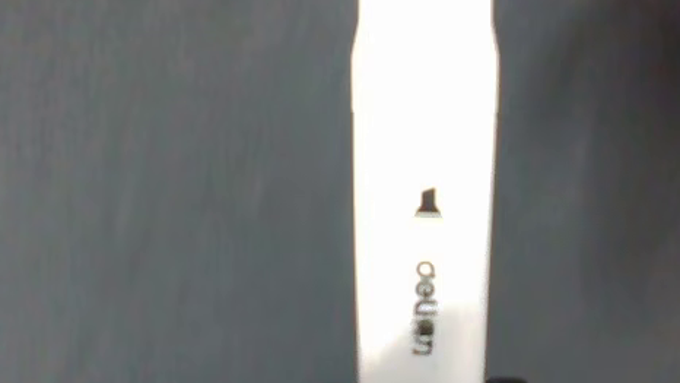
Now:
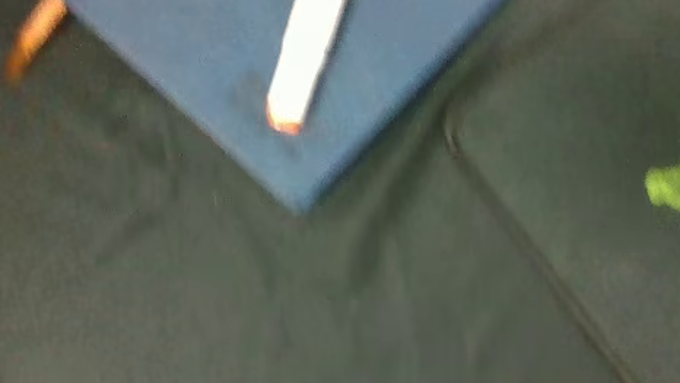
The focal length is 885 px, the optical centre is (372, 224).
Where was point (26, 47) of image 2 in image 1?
out of view
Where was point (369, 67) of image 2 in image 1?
out of view
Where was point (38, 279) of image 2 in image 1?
[20, 68]
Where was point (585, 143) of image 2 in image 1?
out of view
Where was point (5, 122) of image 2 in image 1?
out of view
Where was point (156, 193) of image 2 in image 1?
out of view
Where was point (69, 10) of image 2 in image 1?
out of view
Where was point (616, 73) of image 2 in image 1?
out of view
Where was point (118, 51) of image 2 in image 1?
out of view
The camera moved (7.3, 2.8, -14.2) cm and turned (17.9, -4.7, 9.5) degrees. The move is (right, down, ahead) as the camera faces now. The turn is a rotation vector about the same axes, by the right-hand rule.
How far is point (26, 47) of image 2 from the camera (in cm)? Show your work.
Same point in image 1: out of view, so can't triangulate
Depth ~ 40.4 cm
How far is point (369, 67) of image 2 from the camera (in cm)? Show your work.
Same point in image 1: out of view, so can't triangulate
Depth ~ 37.6 cm
